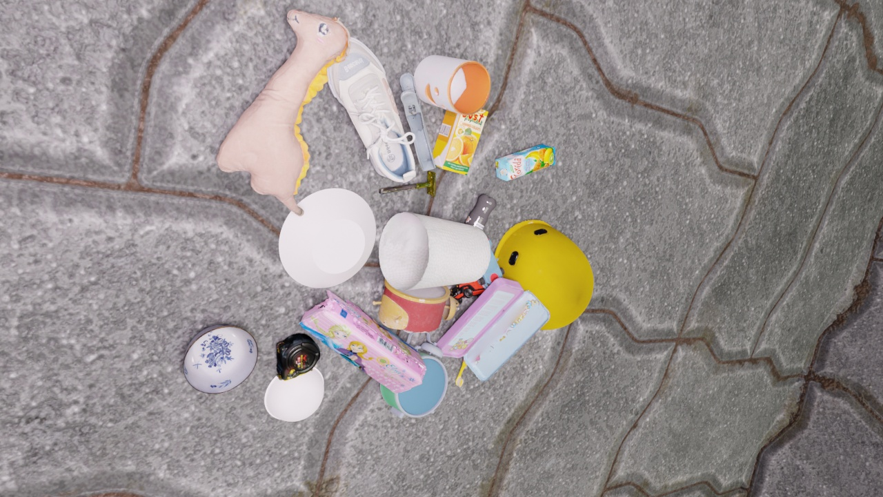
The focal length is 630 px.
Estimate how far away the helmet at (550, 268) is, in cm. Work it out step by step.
Opposite edges: (514, 224), (580, 315)
Real size ≈ 22.8 cm
Apparent size = sqrt((580 - 514)^2 + (315 - 224)^2) = 112 px
Depth = focal length * real size / apparent size = 630 * 22.8 / 112 = 128.2 cm
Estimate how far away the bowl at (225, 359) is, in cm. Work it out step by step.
Opposite edges: (183, 359), (257, 359)
Real size ≈ 11.4 cm
Apparent size = 257 - 183 = 74 px
Depth = focal length * real size / apparent size = 630 * 11.4 / 74 = 97.1 cm
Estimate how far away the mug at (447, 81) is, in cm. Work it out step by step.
Opposite edges: (414, 84), (490, 84)
Real size ≈ 12.2 cm
Apparent size = 490 - 414 = 76 px
Depth = focal length * real size / apparent size = 630 * 12.2 / 76 = 101.1 cm
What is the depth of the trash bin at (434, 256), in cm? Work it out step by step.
Opposite edges: (378, 251), (491, 251)
Real size ≈ 19.7 cm
Apparent size = 491 - 378 = 113 px
Depth = focal length * real size / apparent size = 630 * 19.7 / 113 = 109.8 cm
